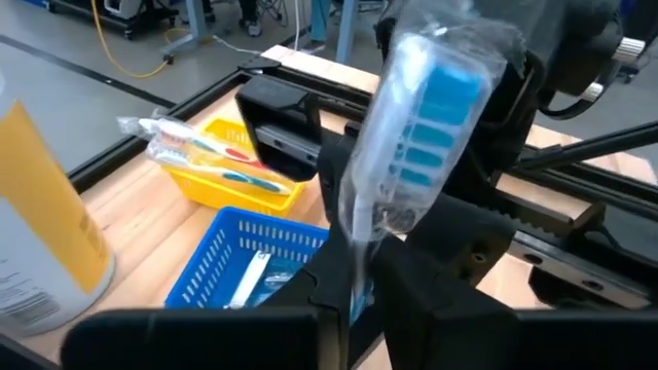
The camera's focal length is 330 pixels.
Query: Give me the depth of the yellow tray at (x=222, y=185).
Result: It's 14.5 inches away.
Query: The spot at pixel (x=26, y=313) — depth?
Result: That's 10.0 inches.
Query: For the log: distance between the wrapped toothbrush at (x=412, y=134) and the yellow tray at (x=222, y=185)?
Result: I get 12.5 inches.
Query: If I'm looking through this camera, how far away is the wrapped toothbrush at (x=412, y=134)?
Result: Its depth is about 3.3 inches.
